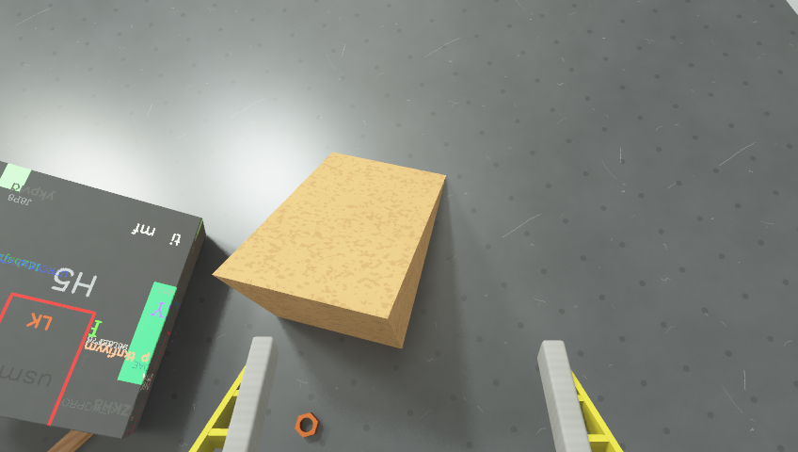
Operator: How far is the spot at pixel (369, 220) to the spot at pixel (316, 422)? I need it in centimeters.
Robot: 12.8
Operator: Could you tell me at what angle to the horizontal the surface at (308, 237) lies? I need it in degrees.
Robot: 40
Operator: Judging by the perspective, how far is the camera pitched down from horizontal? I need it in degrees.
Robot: 69
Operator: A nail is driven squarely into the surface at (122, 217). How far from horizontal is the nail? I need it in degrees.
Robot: 69
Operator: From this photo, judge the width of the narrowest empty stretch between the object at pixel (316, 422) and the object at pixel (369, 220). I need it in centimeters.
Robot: 5.2
